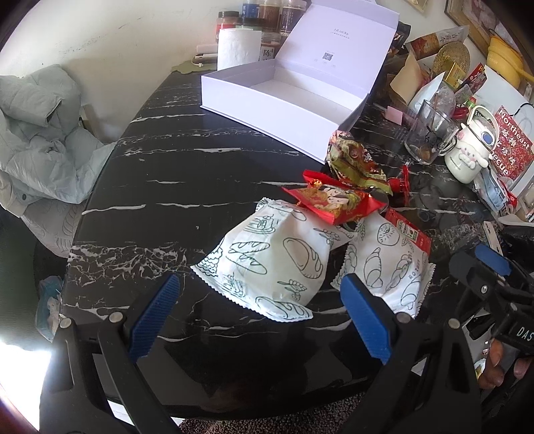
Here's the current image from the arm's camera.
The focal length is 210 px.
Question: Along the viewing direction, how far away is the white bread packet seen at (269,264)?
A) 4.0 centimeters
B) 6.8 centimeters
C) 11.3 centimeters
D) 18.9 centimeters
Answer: C

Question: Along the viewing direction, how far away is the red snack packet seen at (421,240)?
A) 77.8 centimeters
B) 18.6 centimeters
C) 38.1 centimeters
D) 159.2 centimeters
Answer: B

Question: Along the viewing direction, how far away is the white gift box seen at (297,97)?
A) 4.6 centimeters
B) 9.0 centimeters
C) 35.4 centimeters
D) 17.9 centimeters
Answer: C

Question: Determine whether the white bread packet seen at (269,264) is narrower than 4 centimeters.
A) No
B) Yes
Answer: A

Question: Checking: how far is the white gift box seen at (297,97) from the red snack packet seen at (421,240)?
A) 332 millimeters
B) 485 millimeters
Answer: A

